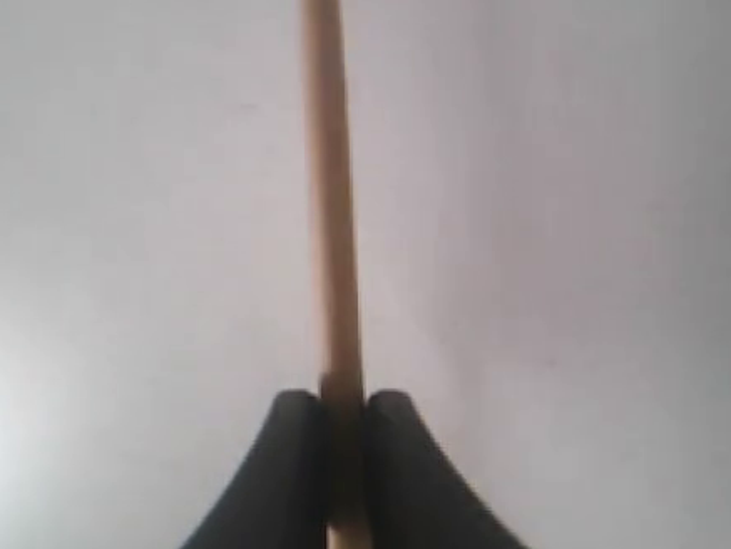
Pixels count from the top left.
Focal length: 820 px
1. Need depth of point (203, 258) from the camera.
A) 25.2 inches B) 13.8 inches C) 7.5 inches
C
2. How far does the camera sit from point (208, 39)?
A) 40.6 inches B) 7.1 inches C) 22.7 inches D) 12.7 inches
B
3. How far is point (591, 46) from me, looking through this camera?
A) 27.3 inches B) 6.1 inches C) 12.9 inches
B
4. Need depth of point (577, 541) from the camera.
A) 11.9 inches B) 6.8 inches C) 3.9 inches
B
5. Would point (405, 516) be farther from the viewpoint than point (609, 466)?
A) Yes B) No
B
6. Tell me how far into the scene point (636, 228) sits, measured from the camera.
A) 4.1 inches B) 9.2 inches C) 6.2 inches D) 13.6 inches
C
